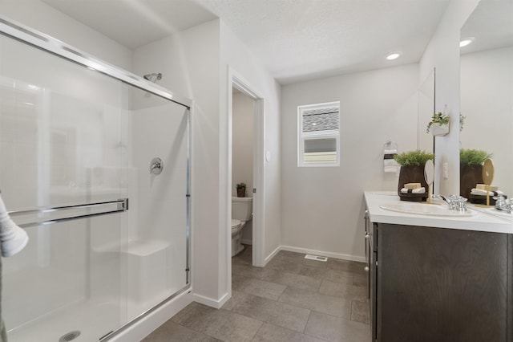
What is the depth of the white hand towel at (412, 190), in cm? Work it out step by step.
Edges: (400, 191), (425, 190)
True size ≈ 20.8 cm
Size in pixels = sqrt((425 - 400)^2 + (191 - 190)^2) = 25 px
Focal length ≈ 220 px
Distance = focal length * true size / size in pixels = 220 * 20.8 / 25 = 183.0 cm
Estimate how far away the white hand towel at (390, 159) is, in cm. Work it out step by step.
Edges: (391, 149), (391, 172)
True size ≈ 28.5 cm
Size in pixels = 172 - 149 = 23 px
Distance = focal length * true size / size in pixels = 220 * 28.5 / 23 = 272.6 cm
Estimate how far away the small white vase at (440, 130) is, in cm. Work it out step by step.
Edges: (429, 130), (449, 130)
True size ≈ 16.8 cm
Size in pixels = 449 - 429 = 20 px
Distance = focal length * true size / size in pixels = 220 * 16.8 / 20 = 184.8 cm
